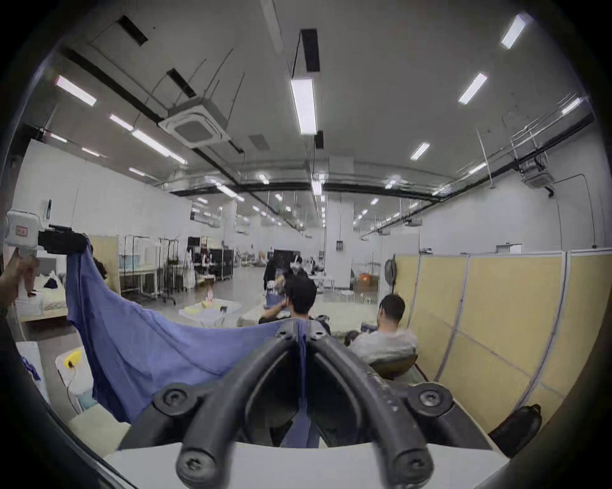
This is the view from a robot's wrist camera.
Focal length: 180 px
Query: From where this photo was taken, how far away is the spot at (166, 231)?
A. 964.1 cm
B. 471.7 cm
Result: B
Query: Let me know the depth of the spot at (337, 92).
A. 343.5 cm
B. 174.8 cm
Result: A
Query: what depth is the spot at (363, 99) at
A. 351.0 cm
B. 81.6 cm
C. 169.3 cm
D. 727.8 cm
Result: A
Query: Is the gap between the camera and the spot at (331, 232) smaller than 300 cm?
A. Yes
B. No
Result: B
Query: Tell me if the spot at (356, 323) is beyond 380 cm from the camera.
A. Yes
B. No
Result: B
